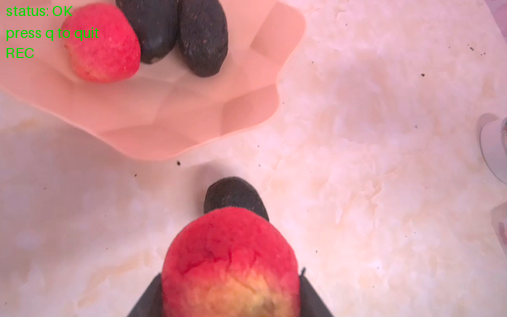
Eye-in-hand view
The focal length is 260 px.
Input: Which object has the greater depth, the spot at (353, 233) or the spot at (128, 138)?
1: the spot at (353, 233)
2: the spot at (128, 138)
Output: 1
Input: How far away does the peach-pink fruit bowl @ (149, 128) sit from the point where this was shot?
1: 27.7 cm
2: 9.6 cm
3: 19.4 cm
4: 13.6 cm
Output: 3
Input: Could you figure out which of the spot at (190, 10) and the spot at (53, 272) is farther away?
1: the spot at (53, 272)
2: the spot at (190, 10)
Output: 2
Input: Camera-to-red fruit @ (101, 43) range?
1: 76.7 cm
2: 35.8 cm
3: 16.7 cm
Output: 3
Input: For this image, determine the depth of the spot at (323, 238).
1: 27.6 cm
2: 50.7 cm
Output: 1
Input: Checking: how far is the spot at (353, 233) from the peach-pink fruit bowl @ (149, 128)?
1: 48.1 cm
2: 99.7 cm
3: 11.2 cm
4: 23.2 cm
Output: 4
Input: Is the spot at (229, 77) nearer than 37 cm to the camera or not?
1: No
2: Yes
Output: 2
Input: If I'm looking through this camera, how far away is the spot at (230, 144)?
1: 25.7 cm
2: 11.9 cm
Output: 1
